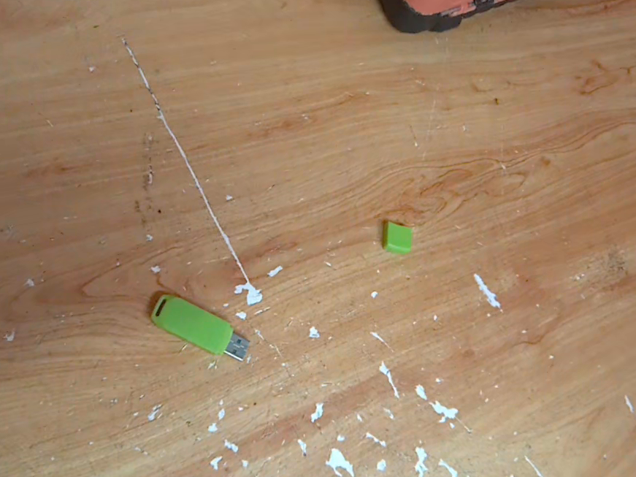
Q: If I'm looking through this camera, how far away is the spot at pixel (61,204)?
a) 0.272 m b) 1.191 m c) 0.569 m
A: a) 0.272 m
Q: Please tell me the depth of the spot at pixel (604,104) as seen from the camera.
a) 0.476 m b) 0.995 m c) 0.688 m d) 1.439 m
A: a) 0.476 m
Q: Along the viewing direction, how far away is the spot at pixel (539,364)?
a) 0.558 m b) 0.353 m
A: b) 0.353 m
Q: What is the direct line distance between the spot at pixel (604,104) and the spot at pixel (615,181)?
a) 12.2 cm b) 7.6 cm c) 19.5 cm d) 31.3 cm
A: b) 7.6 cm
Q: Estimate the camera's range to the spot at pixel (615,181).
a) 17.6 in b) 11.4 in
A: a) 17.6 in
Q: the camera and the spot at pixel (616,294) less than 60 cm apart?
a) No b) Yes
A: b) Yes
